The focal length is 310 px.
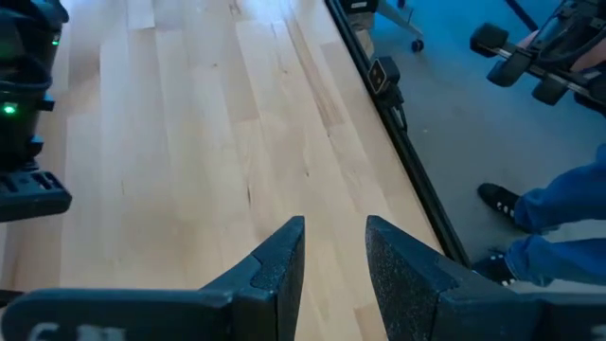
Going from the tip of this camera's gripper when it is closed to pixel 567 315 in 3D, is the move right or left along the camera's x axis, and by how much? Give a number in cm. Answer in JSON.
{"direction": "right", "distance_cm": 2.0}

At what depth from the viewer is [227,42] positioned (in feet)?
1.811

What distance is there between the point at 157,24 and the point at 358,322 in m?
0.595

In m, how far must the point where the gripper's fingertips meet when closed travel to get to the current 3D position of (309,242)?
0.305

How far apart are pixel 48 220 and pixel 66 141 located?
11.8cm

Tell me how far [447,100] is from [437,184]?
522mm

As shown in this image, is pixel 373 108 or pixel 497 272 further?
pixel 497 272

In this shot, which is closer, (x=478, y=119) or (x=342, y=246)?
(x=342, y=246)

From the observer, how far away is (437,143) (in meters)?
1.548

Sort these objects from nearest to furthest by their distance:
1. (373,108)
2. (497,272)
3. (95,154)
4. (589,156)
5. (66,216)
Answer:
(66,216)
(95,154)
(373,108)
(497,272)
(589,156)

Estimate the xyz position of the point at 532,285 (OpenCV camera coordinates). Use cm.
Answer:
(94.3, 46.5, 126.0)

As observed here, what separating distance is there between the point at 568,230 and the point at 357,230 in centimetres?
152.1

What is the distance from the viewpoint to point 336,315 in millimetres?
370

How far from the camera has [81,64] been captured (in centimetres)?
50.3

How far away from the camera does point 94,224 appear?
390 mm

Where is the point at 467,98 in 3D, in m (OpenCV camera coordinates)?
(0.894, -0.414, 1.688)

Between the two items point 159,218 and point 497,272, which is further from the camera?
point 497,272

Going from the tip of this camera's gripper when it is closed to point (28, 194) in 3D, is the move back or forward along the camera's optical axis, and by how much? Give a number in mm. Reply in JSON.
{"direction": "forward", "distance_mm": 116}

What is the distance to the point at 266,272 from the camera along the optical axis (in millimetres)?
65

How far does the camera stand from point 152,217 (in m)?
0.402

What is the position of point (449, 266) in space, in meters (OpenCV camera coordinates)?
(0.032, 0.021, 0.069)

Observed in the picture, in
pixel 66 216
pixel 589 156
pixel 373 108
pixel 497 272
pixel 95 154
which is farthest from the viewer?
pixel 589 156

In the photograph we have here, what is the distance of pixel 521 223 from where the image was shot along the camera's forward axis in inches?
51.91

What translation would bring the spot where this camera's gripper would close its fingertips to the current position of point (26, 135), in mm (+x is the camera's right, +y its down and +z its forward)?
(-246, -51, 146)

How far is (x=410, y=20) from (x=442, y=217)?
6.144ft

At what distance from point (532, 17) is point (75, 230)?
105.39 inches

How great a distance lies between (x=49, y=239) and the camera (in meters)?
0.378
